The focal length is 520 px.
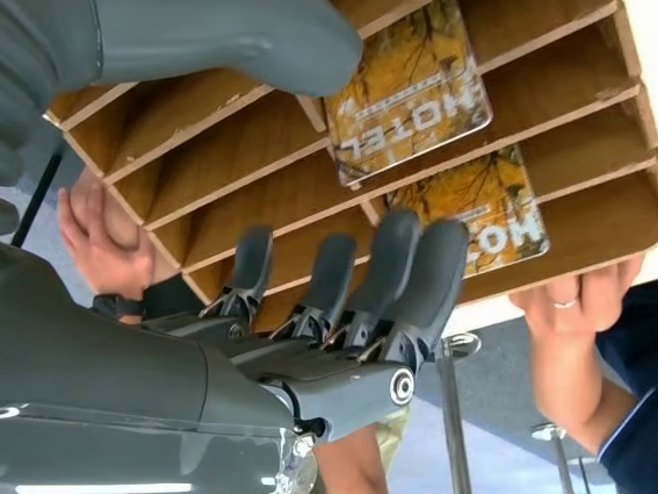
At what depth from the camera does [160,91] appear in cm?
25.0

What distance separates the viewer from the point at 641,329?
71.0 cm

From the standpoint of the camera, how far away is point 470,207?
199 millimetres

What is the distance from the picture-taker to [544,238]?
18.3 centimetres

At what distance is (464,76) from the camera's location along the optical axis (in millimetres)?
166

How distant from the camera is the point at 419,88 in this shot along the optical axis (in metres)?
0.174
